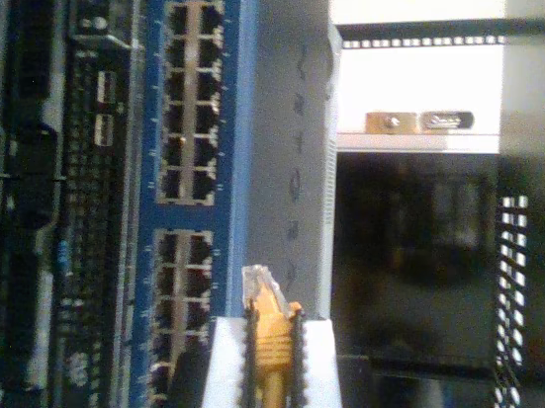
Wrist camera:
**Question:** What is the distance between the camera and the blue switch at x=238, y=115, in cm? Format: JSON
**Answer:** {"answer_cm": 25.7}

**Question:** What is the true 3D distance from point x=234, y=119 to the blue switch at x=238, y=115, in cm? Format: JSON
**Answer:** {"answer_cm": 0.3}

**Question:** What's nearer the camera in this picture, point x=234, y=119 or point x=384, y=118? Format: JSON
**Answer:** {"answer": "point x=234, y=119"}

